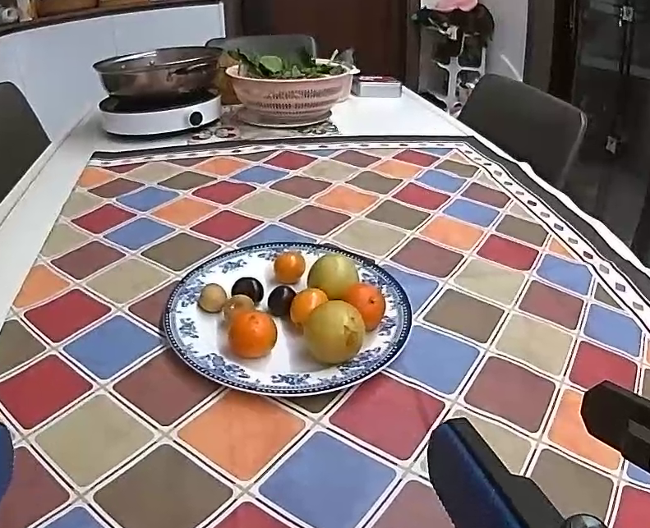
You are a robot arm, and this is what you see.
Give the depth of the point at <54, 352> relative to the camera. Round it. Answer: About 39 cm from the camera.
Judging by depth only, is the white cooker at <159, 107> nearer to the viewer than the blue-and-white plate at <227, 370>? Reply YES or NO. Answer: NO
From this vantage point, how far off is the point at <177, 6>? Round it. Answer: The point at <177, 6> sits about 180 cm away.
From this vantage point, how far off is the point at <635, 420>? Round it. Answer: It's 13 cm away.
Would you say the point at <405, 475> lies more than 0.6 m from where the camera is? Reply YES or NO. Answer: NO
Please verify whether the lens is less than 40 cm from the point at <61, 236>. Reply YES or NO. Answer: NO
